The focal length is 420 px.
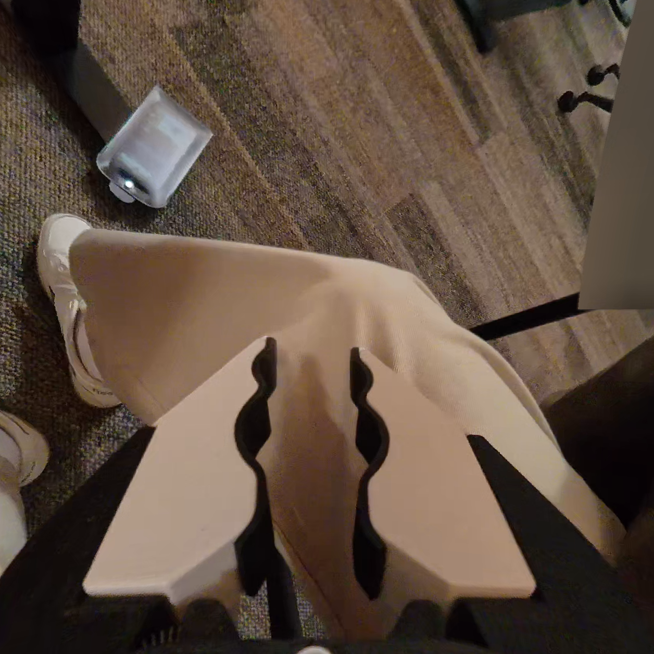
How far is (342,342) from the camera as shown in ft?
0.519

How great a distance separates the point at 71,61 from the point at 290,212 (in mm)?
418

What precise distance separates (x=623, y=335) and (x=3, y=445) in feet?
6.303

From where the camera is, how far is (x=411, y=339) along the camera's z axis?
6.31 inches

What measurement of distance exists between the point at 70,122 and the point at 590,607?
877 mm

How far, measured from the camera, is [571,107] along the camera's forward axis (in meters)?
1.736

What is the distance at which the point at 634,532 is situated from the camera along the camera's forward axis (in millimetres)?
173

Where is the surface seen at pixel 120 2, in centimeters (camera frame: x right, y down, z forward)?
(-36.5, -55.6, 83.4)

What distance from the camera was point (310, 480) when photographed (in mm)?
144

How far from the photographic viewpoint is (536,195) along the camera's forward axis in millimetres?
1515

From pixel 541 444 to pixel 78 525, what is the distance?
167 mm

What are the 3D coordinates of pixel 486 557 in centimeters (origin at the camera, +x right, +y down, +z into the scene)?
(2.6, 3.8, 6.3)

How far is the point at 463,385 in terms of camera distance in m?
0.159

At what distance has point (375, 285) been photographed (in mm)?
168

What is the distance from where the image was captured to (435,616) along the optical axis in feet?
0.177

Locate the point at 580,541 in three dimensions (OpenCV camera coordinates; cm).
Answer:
(4.3, 3.7, 6.6)
